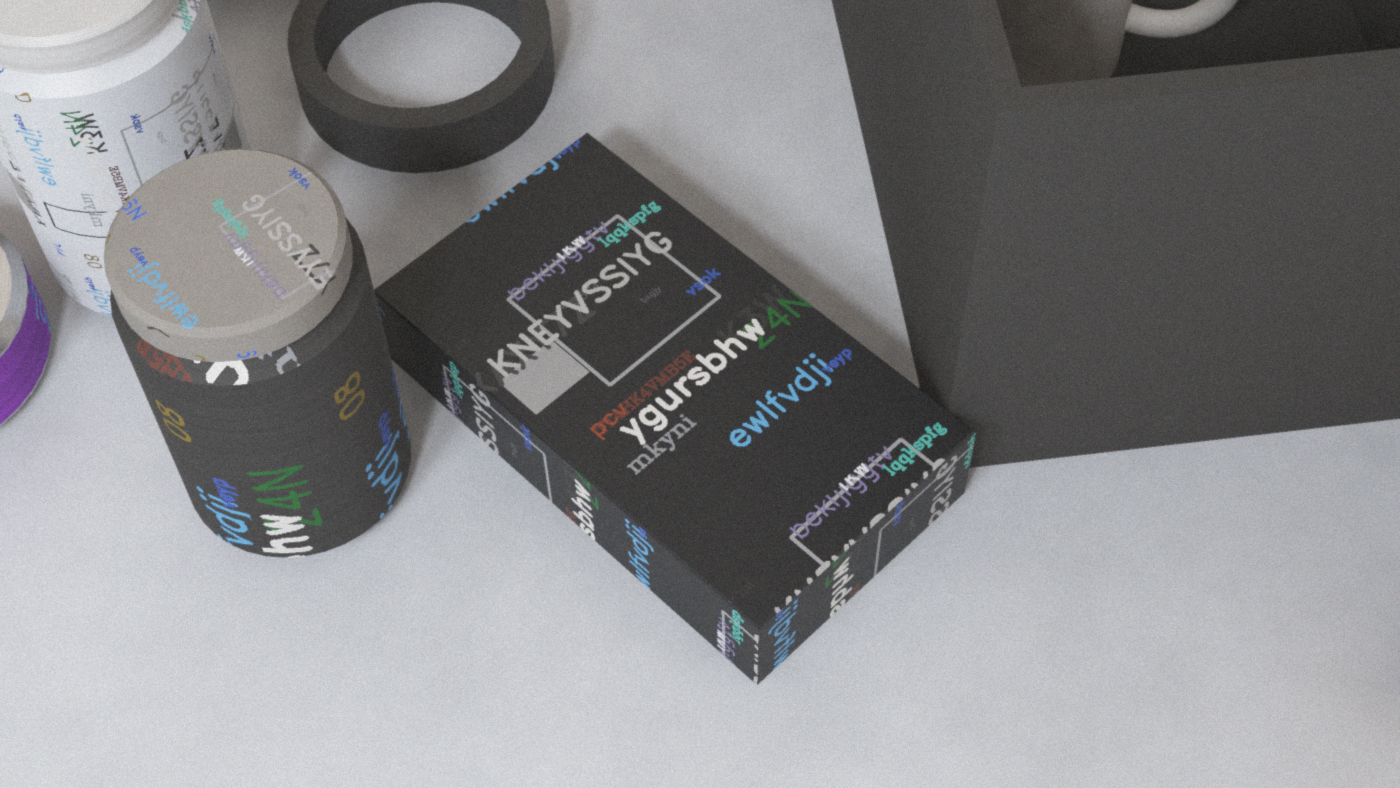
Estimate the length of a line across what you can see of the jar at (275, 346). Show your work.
Physical size ≈ 6.9 cm
Edge pixels: (148, 401), (376, 303)
Size in pixels = √((376 − 148)² + (401 − 303)²) = 248 px
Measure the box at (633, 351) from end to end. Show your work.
Physical size ≈ 17.6 cm
Edge pixels: (478, 213), (879, 570)
Size in pixels = √((879 − 478)² + (570 − 213)²) = 537 px
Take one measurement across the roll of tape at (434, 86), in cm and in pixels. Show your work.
Physical size ≈ 9.1 cm
Edge pixels: (297, 86), (552, 86)
Size in pixels = 552 − 297 = 255 px
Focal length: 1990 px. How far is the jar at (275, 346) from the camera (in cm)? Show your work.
Depth = focal length × physical size ÷ size in pixels = 1990 × 6.9 ÷ 248 = 55.4 cm
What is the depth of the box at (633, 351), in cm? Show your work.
Depth = focal length × physical size ÷ size in pixels = 1990 × 17.6 ÷ 537 = 65.2 cm
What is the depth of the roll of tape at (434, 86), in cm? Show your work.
Depth = focal length × physical size ÷ size in pixels = 1990 × 9.1 ÷ 255 = 71.0 cm
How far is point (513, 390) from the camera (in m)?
0.615
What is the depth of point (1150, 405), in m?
0.623
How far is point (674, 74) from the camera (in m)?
0.739
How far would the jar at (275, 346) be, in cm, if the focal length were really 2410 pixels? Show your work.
Depth = focal length × physical size ÷ size in pixels = 2410 × 6.9 ÷ 248 = 67.1 cm
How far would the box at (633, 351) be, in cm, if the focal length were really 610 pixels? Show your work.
Depth = focal length × physical size ÷ size in pixels = 610 × 17.6 ÷ 537 = 20.0 cm
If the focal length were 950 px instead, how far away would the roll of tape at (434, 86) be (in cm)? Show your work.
Depth = focal length × physical size ÷ size in pixels = 950 × 9.1 ÷ 255 = 33.9 cm
